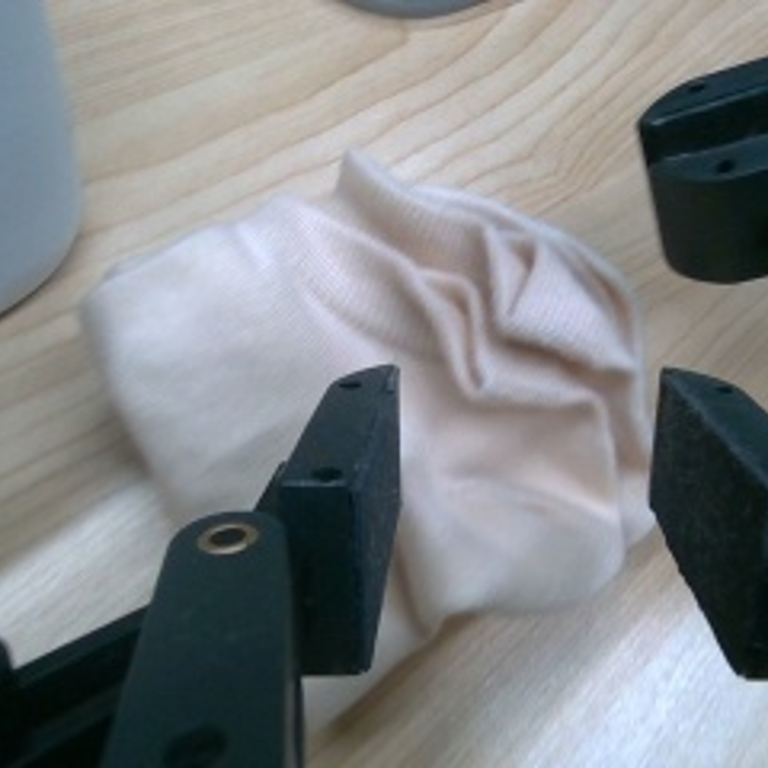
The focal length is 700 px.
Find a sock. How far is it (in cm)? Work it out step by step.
Position in the image: (424, 369)
Edge pixels: (298, 198), (502, 611)
Size in pixels = √((502 − 298)² + (611 − 198)²) = 461 px
Real size ≈ 8.2 cm
Distance = focal length × real size ÷ size in pixels = 700 × 8.2 ÷ 461 = 12.5 cm
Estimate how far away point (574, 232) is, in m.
0.190
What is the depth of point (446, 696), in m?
0.126
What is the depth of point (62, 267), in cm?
14.6
